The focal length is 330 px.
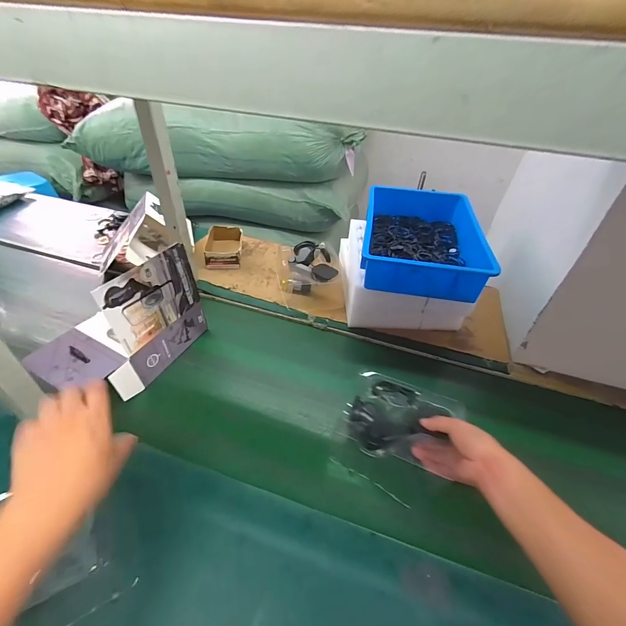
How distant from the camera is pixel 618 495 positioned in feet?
1.896

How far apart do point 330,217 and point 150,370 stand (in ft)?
4.221

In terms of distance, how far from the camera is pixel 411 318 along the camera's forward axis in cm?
83.6

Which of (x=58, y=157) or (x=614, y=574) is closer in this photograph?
(x=614, y=574)

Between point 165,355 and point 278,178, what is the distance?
125.8cm

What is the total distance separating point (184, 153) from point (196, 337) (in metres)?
1.379

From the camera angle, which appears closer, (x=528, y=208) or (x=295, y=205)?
(x=528, y=208)

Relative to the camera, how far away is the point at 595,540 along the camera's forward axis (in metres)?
0.349

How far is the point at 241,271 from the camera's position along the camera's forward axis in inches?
39.04

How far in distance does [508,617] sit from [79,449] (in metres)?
0.554

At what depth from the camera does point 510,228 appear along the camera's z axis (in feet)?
3.293

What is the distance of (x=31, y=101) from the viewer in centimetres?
197.5

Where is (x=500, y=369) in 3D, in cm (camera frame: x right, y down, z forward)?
(42.9, 12.9, 74.7)

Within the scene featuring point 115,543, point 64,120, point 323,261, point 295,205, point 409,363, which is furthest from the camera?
point 64,120

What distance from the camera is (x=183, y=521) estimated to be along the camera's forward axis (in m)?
0.500

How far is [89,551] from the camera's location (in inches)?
17.22

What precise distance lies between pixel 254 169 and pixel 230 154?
134 millimetres

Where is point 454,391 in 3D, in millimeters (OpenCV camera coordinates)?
(340, 190, 786)

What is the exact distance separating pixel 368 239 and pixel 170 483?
588mm

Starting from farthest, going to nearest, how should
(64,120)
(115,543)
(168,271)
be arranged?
(64,120)
(168,271)
(115,543)

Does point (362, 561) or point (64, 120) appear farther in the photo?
point (64, 120)

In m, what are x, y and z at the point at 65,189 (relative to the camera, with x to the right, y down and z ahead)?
(-1.595, -0.797, 2.101)

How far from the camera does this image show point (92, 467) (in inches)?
13.35
